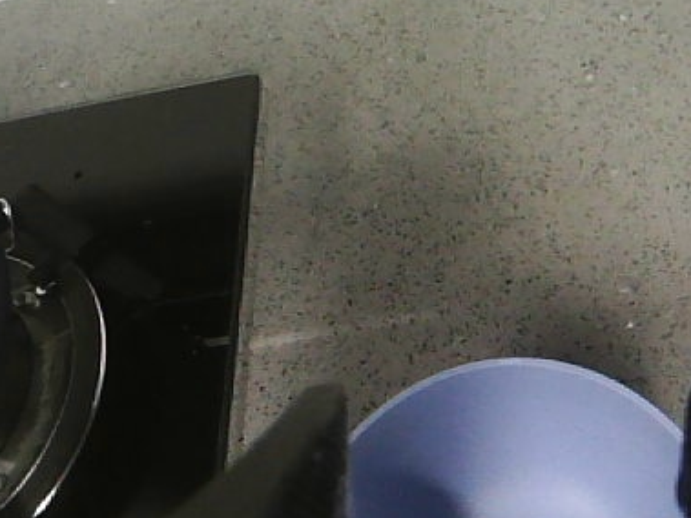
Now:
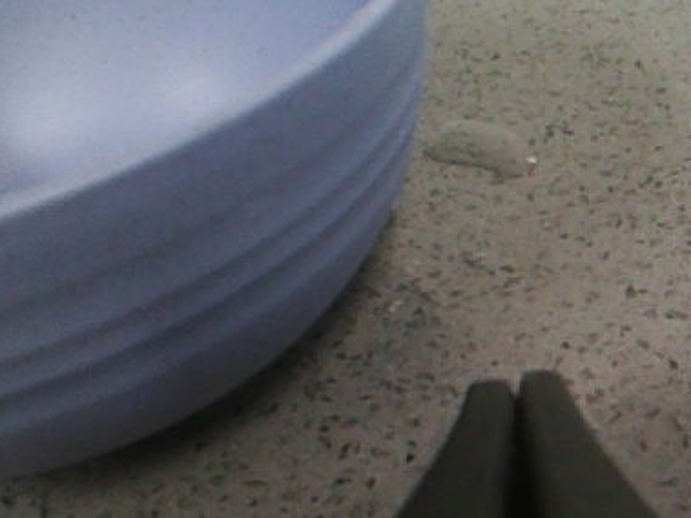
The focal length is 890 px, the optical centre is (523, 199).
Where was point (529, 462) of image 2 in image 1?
on the gripper
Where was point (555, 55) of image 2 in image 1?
out of view
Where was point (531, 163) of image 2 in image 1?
out of view
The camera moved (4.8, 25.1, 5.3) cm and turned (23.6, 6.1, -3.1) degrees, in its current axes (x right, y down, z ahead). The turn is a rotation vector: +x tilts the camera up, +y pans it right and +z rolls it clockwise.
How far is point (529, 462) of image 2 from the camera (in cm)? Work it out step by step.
In image 1: it moves with the camera, so can't triangulate
Estimated depth ≈ 9.1 cm
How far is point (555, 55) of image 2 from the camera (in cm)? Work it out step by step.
In image 1: out of view, so can't triangulate
Estimated depth ≈ 26.6 cm
